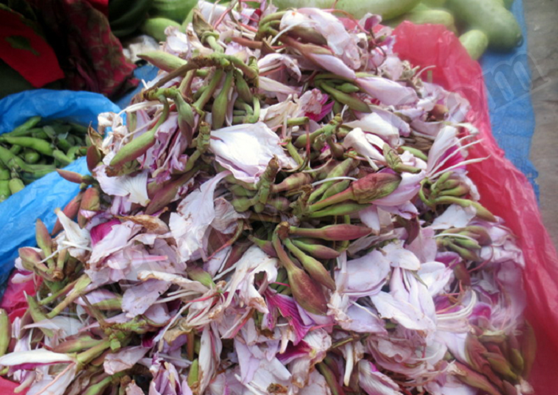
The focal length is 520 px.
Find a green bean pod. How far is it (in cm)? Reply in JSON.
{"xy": [25, 127], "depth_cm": 50.3}
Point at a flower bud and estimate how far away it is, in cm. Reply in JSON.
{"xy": [301, 283], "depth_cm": 27.6}
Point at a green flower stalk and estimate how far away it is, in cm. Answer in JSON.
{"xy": [363, 190], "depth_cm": 26.7}
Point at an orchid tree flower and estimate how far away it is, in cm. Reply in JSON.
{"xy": [248, 150], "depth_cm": 27.7}
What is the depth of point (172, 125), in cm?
28.3
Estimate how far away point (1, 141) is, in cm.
50.0
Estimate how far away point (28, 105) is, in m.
0.509
